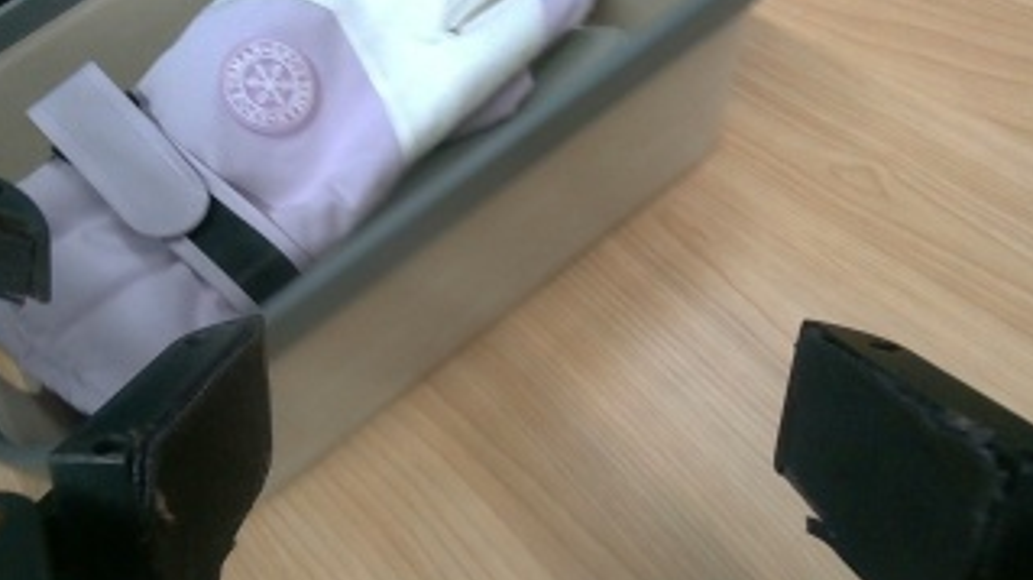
If a pan meant to centre the small round logo at (267, 72) went the wrong way, which edge of the view would the small round logo at (267, 72) drift toward, right or left?
Left
Which way should I slide the picture under the crop box to centre the small round logo at (267, 72), right or left?
Right
